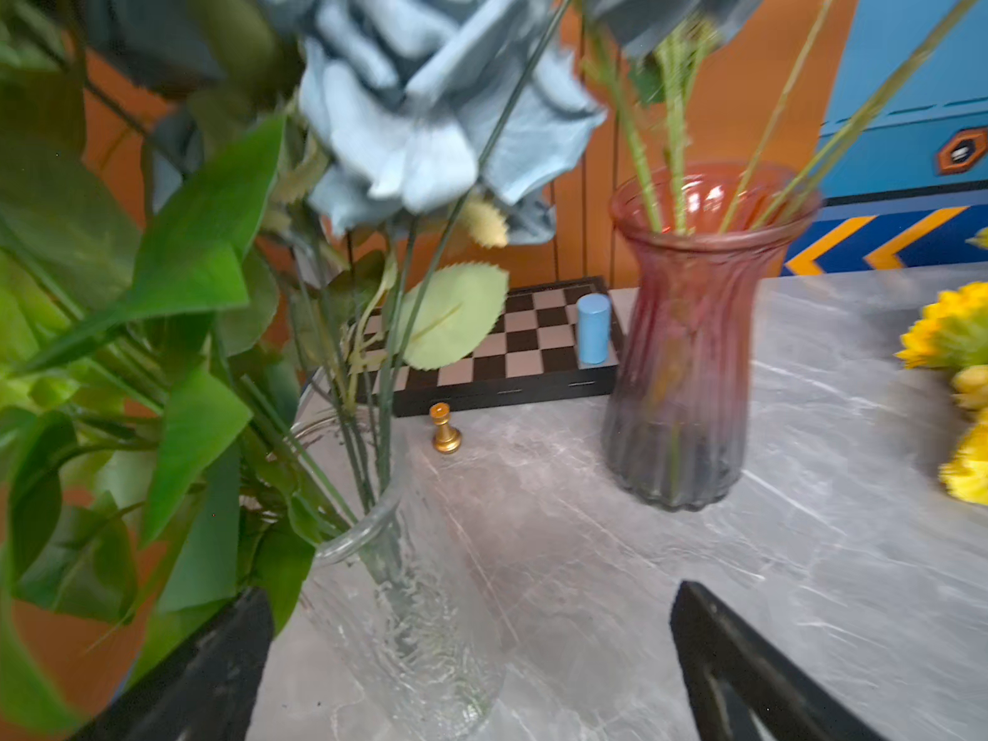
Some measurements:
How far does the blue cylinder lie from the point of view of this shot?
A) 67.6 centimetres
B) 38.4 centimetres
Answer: B
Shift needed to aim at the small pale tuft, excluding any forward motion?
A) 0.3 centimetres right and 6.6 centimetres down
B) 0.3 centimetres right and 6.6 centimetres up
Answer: B
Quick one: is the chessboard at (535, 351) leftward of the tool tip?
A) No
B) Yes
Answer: A
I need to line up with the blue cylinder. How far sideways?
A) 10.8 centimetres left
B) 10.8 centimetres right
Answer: B
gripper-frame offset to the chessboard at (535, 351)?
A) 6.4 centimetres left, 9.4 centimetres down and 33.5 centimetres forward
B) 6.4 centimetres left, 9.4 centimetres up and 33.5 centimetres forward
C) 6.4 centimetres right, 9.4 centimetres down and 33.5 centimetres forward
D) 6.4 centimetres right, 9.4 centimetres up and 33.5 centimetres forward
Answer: C
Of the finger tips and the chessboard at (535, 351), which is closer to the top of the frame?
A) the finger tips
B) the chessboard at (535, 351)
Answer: B
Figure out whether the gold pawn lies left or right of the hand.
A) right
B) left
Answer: B
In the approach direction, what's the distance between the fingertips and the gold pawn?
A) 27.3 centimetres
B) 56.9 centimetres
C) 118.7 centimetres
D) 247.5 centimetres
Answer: A
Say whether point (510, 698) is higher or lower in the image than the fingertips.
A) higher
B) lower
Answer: B
